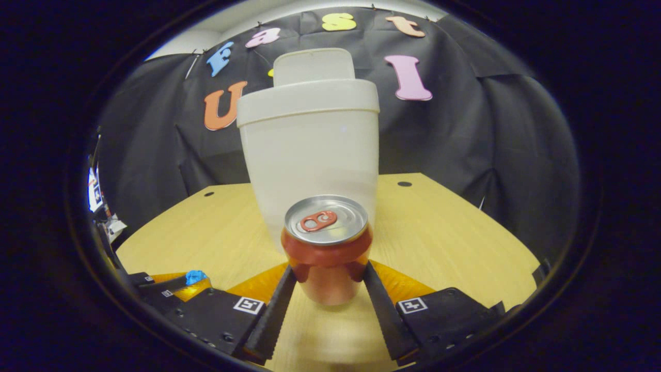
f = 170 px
### From the camera's point of view, is the open-lidded white plastic bin seen at (310, 155) more than 50 cm away?
(a) No (b) Yes
(a)

### Please report the distance between the lens and the red metal pop can seen at (326, 248).
(a) 0.9 cm (b) 1.9 cm (c) 4.1 cm (d) 8.9 cm
(d)

### Which of point (458, 154) and point (317, 192) is the camera farther from?
(a) point (317, 192) (b) point (458, 154)
(b)

### Please compare point (465, 155) and point (280, 155) and say which is nearer to the camera.
(a) point (465, 155) (b) point (280, 155)
(b)

### Say the depth of point (433, 122).
(a) 58.2 cm (b) 130.2 cm (c) 87.1 cm
(a)

### Which of point (229, 180) and point (367, 118) is at the front, depth-wise?
(a) point (229, 180) (b) point (367, 118)
(b)

### So how far is the open-lidded white plastic bin seen at (310, 155) from the red metal pop can seen at (326, 248)?
(a) 14.2 cm (b) 57.4 cm (c) 22.6 cm (d) 36.0 cm
(a)

